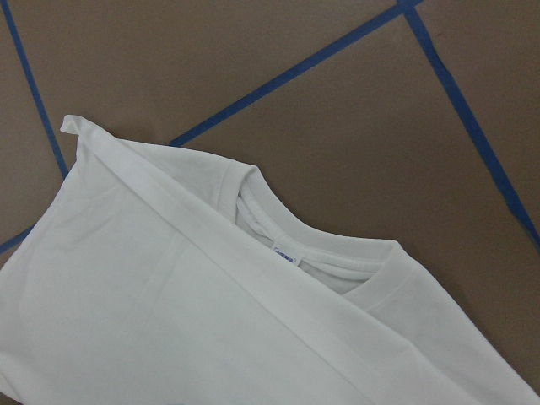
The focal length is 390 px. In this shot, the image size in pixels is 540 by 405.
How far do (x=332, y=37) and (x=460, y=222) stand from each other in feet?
0.638

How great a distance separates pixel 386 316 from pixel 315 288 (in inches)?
2.44

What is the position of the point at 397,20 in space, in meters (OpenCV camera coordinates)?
(0.109, -0.155, 0.335)

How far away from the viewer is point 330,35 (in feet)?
1.153

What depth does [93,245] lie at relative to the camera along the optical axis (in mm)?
419

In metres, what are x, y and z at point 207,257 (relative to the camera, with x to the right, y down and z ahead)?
(-0.061, 0.055, 0.378)

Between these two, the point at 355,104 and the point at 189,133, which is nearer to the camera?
the point at 355,104

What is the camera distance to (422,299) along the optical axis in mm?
318

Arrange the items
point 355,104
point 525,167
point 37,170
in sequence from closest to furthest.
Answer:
1. point 525,167
2. point 355,104
3. point 37,170

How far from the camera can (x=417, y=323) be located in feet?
1.043

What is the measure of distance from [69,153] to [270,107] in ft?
0.786

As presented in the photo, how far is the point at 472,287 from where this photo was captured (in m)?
0.307

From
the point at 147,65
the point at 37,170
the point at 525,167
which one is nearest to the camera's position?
the point at 525,167

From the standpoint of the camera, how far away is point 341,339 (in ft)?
1.094

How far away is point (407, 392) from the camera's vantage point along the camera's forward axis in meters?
0.315

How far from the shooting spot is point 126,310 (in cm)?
40.2

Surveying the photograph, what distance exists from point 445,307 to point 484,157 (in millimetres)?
124

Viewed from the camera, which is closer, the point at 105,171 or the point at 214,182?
the point at 214,182

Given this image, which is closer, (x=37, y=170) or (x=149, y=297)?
(x=149, y=297)

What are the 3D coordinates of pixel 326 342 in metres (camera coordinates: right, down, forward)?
(0.048, 0.122, 0.337)

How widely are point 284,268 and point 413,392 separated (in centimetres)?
14.4

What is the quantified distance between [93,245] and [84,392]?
0.157 meters

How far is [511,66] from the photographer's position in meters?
0.306
